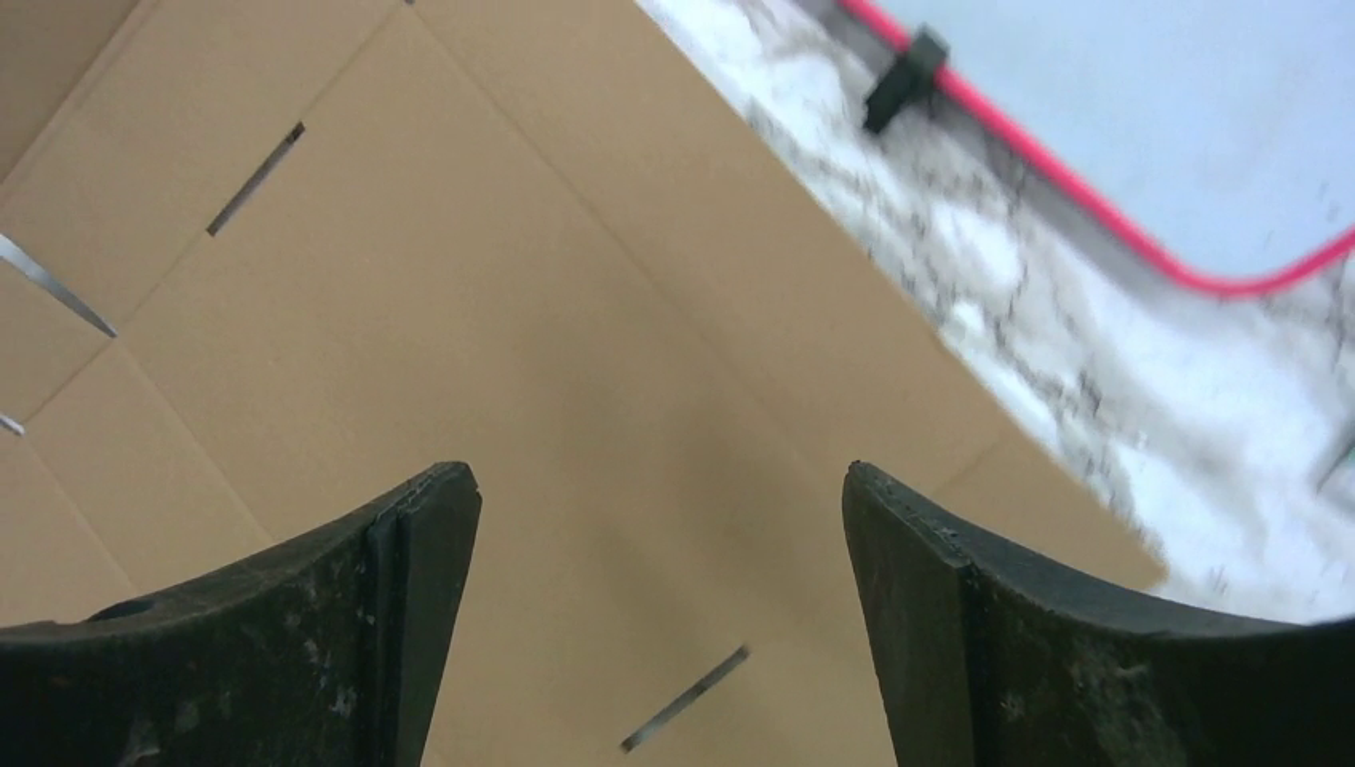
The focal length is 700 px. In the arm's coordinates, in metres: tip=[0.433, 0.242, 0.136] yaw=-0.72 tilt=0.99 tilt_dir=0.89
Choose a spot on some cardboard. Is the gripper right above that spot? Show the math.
Cardboard: at (529, 283)
Spot straight below the gripper: (688, 472)
Error right in the picture ≈ -0.062 m
Error up in the picture ≈ 0.076 m
Picture right, in the arm's axes = (cos(yaw), sin(yaw)) = (cos(-0.72), sin(-0.72)) = (0.752, -0.659)
Picture up, in the arm's axes = (-sin(yaw), cos(yaw)) = (0.659, 0.752)
Move = error right * picture right + error up * picture up = -0.062 * (0.752, -0.659) + 0.076 * (0.659, 0.752) = (0.003, 0.098) m
New position = tip + move = (0.433, 0.242) + (0.003, 0.098) = (0.436, 0.340) m
Distance to move = sqrt(0.003^2 + 0.098^2) = 0.098 m
Lined up (within 0.02 m)? 0.098 >= 0.02, so no
